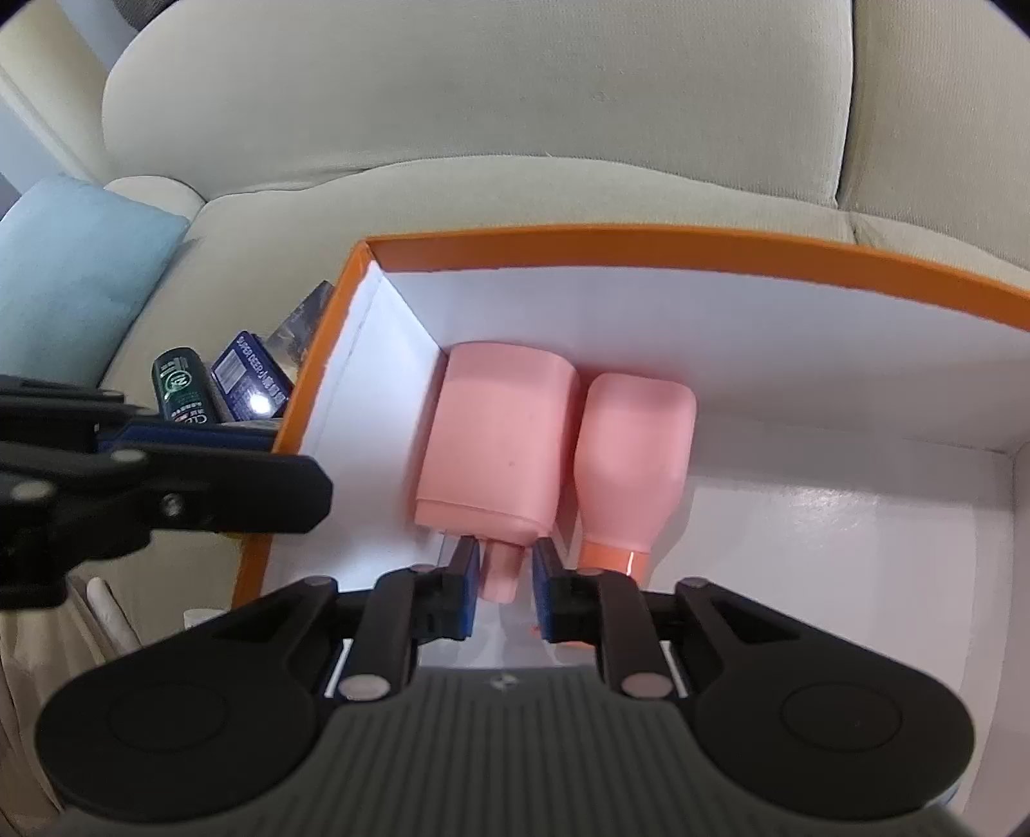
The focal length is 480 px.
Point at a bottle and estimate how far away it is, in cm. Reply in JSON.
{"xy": [638, 422], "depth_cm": 17.7}
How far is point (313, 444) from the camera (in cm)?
14.1
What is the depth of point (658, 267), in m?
0.126
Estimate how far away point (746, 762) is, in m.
0.041
